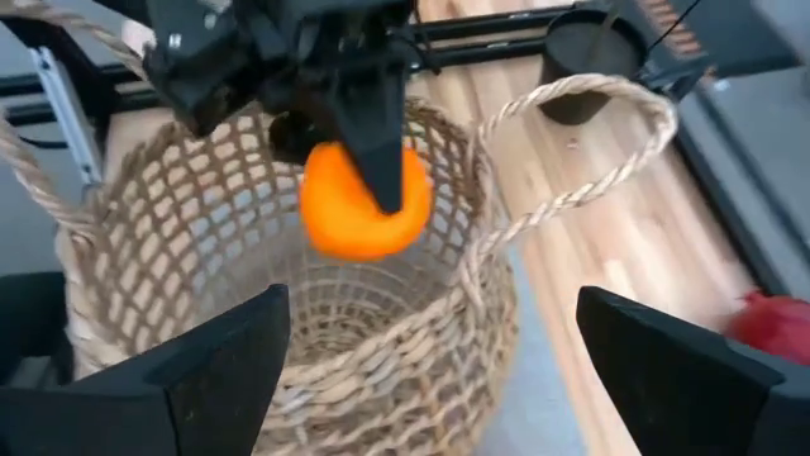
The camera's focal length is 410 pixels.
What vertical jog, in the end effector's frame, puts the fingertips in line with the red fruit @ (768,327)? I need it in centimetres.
15.8 centimetres down

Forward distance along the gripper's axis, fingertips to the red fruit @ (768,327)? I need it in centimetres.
22.3 centimetres

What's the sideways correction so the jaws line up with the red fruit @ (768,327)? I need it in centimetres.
32.5 centimetres to the right

